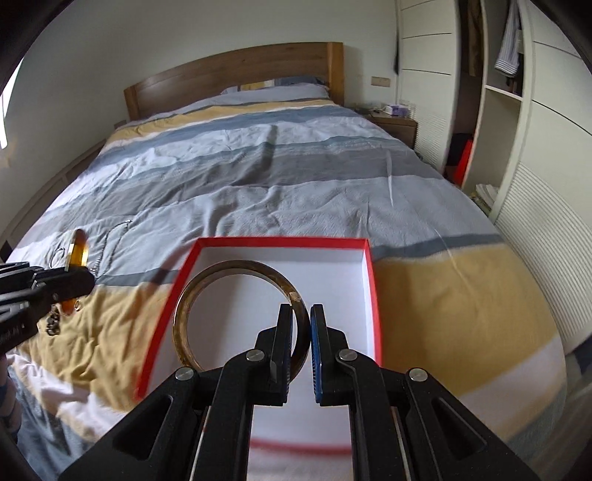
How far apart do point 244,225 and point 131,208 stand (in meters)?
0.328

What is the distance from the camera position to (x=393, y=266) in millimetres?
255

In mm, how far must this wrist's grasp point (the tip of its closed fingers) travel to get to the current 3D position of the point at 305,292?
117

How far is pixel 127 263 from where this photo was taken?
29.4 centimetres

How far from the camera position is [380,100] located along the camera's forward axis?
1.545 meters

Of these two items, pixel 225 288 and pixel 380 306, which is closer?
pixel 380 306

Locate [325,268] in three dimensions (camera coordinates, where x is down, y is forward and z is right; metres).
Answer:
(0.019, 0.264, 0.029)

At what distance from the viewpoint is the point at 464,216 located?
0.311 metres

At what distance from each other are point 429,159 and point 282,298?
1563 millimetres

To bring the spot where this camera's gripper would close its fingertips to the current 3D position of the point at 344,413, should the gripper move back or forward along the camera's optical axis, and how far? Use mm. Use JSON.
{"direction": "forward", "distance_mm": 28}

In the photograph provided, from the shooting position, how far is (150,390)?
14.9cm

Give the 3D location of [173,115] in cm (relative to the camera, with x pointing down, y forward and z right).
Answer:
(-91.9, 115.8, -85.6)

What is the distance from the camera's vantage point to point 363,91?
4.906 feet

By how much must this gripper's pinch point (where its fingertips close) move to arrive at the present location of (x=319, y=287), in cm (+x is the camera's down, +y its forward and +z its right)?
(0.2, 12.0, 1.9)

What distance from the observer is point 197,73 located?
1.228 metres

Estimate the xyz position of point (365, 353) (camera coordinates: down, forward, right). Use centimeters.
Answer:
(9.5, 19.3, 6.1)

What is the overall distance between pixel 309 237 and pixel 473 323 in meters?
0.211

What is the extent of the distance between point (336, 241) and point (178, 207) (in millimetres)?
313

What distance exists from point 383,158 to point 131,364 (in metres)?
0.582

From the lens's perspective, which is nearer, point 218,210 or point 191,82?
point 218,210

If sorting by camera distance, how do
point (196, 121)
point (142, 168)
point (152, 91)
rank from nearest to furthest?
point (142, 168), point (196, 121), point (152, 91)

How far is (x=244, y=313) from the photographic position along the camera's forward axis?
9.17 inches

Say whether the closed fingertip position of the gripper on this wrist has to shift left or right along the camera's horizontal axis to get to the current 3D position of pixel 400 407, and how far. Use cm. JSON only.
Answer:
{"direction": "right", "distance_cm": 3.3}

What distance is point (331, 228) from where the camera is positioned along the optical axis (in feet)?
1.000

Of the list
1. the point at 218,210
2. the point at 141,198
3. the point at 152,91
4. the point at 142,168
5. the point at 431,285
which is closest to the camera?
the point at 431,285

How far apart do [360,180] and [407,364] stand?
1.066 feet

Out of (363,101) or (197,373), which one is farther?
(363,101)
